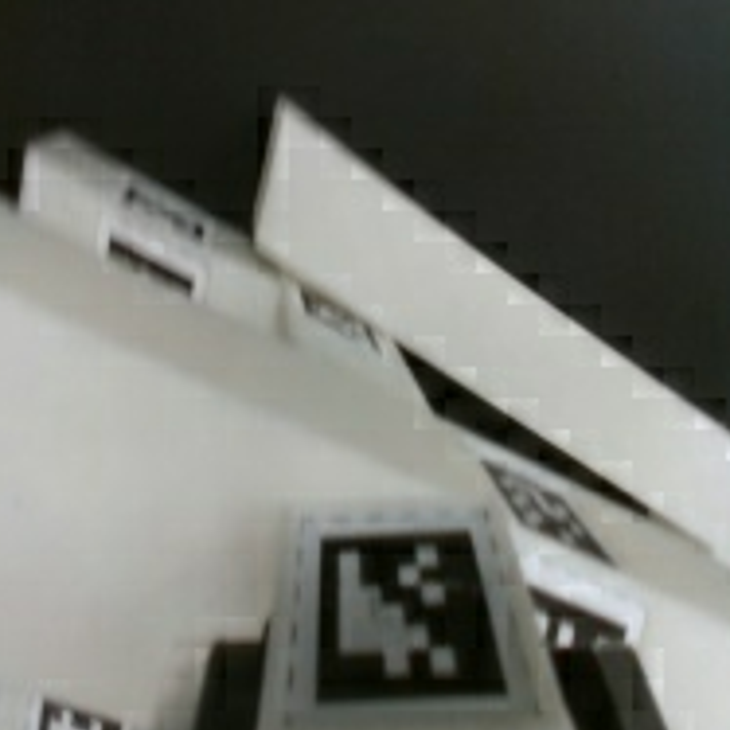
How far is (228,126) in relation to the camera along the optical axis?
0.585 ft

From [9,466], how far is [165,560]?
2.4cm

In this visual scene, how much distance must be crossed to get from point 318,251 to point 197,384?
0.214ft

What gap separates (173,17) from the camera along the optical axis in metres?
0.172

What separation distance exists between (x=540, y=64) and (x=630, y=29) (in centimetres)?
3.1

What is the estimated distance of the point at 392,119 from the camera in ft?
0.615

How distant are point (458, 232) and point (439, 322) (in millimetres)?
37

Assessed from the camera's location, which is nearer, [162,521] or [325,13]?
[162,521]

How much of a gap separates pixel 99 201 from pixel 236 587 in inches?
2.74

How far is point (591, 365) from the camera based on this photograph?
0.176 m

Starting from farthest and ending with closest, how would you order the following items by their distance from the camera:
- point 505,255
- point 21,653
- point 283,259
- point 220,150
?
point 505,255, point 220,150, point 283,259, point 21,653

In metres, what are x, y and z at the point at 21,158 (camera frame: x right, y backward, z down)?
(-0.094, -0.169, -0.032)

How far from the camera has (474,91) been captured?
0.191 meters

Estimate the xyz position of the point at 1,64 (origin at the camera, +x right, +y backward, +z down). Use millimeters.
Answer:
(-98, -165, -46)

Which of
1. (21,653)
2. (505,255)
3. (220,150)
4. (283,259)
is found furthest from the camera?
(505,255)

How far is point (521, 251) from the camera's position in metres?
0.202

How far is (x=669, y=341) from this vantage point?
217 millimetres

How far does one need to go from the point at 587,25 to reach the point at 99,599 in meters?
0.170

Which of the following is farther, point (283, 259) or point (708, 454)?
point (708, 454)

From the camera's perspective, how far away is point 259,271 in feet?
0.506

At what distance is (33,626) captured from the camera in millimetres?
95

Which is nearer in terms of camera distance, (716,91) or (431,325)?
(431,325)

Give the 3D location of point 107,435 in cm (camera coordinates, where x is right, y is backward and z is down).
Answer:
(-3.9, -9.4, 0.6)
